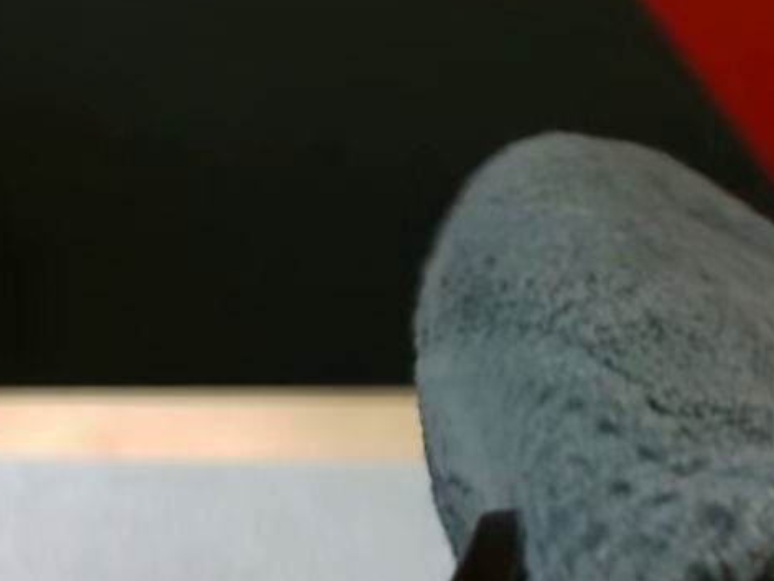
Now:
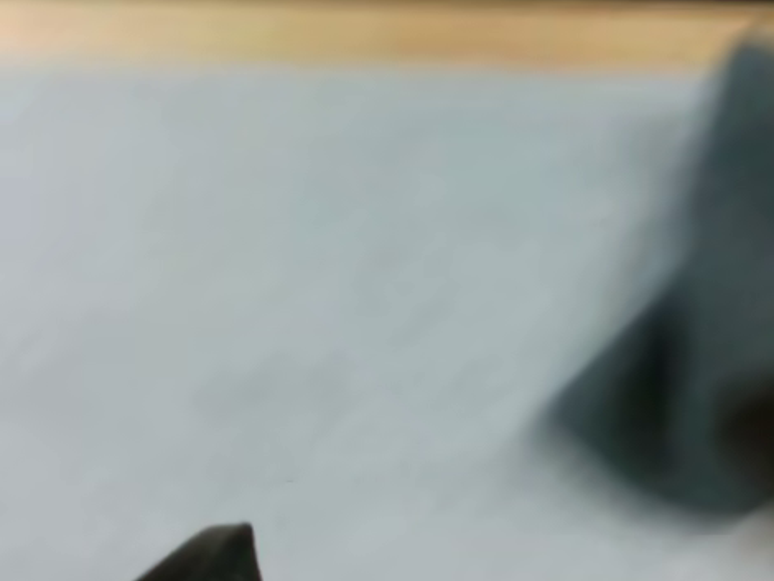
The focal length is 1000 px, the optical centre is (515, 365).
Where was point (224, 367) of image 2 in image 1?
out of view
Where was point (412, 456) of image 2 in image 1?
out of view
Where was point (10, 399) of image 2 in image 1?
out of view
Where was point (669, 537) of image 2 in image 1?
out of view
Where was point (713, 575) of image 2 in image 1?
out of view
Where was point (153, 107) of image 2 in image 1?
[351, 530]
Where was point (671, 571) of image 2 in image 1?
out of view
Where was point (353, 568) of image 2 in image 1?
out of view
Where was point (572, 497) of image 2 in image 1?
out of view
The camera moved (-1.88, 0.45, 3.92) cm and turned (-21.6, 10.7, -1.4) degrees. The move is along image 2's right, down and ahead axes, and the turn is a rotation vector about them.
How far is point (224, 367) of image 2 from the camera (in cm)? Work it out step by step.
Same point in image 1: out of view, so can't triangulate
Depth ≈ 41.3 cm
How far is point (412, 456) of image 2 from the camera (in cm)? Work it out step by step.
Same point in image 1: out of view, so can't triangulate
Depth ≈ 39.2 cm
